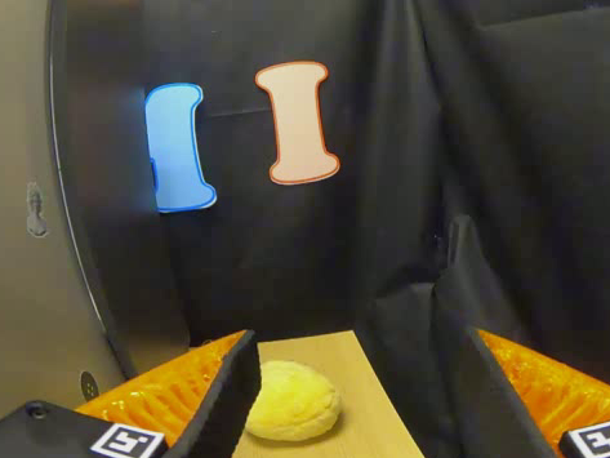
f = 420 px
Measure the straight-line distance from point <506, 398> to point <455, 38>. (Unit: centimeters) about 81.8 cm
Measure the straight-line distance from point <552, 408> to point <200, 311>. (Unit: centimeters) about 92.1 cm
Measure the straight-line distance from point <490, 275> to point <392, 127>. (Unit: centimeters) about 43.8 cm
